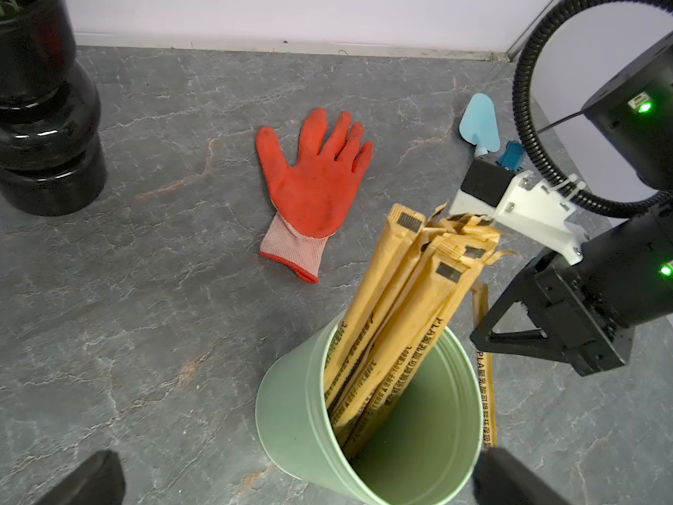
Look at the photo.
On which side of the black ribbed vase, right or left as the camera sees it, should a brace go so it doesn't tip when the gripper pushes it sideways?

Left.

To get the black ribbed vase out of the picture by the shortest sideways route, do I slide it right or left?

Left.

